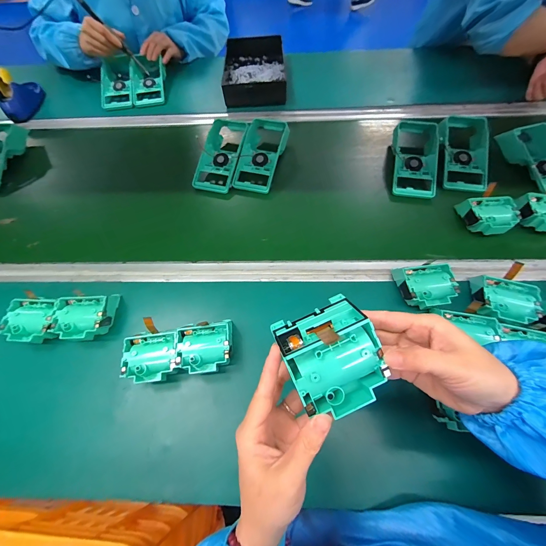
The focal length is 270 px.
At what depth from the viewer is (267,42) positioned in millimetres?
788

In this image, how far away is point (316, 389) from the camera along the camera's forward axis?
211 mm

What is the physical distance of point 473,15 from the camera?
616mm

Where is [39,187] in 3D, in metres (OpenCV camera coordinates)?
(-0.568, -0.209, 0.667)

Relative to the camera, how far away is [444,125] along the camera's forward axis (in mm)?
582

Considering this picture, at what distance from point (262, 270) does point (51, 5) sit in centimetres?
97.8

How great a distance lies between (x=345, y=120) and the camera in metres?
0.704

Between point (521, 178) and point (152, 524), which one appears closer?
point (152, 524)

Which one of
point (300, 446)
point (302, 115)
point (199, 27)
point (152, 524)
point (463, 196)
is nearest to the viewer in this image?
point (300, 446)

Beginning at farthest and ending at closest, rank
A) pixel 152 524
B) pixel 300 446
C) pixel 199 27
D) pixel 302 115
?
1. pixel 199 27
2. pixel 302 115
3. pixel 152 524
4. pixel 300 446

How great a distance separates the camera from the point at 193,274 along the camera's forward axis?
48.2 cm

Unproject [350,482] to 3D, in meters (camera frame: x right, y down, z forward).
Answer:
(0.118, 0.321, 0.419)

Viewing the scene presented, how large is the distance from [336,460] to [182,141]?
814 mm

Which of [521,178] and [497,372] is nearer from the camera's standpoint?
[497,372]

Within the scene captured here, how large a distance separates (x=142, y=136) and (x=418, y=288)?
0.748 metres

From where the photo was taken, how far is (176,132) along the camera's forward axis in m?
0.742

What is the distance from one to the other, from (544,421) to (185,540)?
18.42 inches

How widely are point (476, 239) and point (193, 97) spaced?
931 mm

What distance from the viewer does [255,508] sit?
195 millimetres

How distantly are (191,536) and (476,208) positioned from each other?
703 mm

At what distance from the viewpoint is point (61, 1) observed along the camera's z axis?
29.65 inches

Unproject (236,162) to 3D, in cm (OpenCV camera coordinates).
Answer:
(-7.8, -23.3, 57.9)
